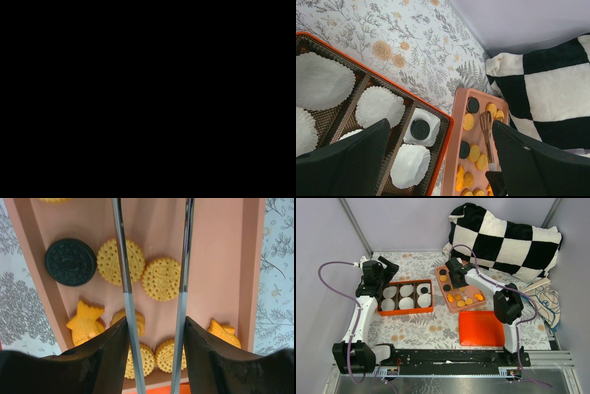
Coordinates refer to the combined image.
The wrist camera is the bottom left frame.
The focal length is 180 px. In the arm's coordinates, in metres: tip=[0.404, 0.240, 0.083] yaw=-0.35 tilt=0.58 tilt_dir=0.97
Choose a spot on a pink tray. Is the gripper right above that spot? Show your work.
Pink tray: pixel (252, 259)
Where the gripper would land: (148, 298)
Offset right in the image ≈ 0.114 m
Offset up in the image ≈ 0.044 m
Image right, in the arm's axes = (cos(yaw), sin(yaw)) = (cos(-0.35), sin(-0.35)) = (0.939, -0.343)
Image up, in the arm's axes = (-sin(yaw), cos(yaw)) = (0.343, 0.939)
Move = offset right * image right + offset up * image up = 0.114 * (0.939, -0.343) + 0.044 * (0.343, 0.939) = (0.122, 0.002) m
New position = tip + move = (0.404, 0.240) + (0.122, 0.002) = (0.526, 0.242) m
Length of the move = sqrt(0.122^2 + 0.002^2) = 0.122 m
Lined up (within 0.02 m)? 0.122 >= 0.02, so no
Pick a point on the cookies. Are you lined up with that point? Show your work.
Cookies: pixel (161, 279)
Where the gripper would land: (148, 298)
Offset right in the image ≈ 0.013 m
Offset up in the image ≈ 0.025 m
Image right, in the arm's axes = (cos(yaw), sin(yaw)) = (cos(-0.35), sin(-0.35)) = (0.939, -0.343)
Image up, in the arm's axes = (-sin(yaw), cos(yaw)) = (0.343, 0.939)
Move = offset right * image right + offset up * image up = 0.013 * (0.939, -0.343) + 0.025 * (0.343, 0.939) = (0.021, 0.019) m
New position = tip + move = (0.404, 0.240) + (0.021, 0.019) = (0.425, 0.259) m
Length of the move = sqrt(0.021^2 + 0.019^2) = 0.028 m
Lined up (within 0.02 m)? 0.028 >= 0.02, so no
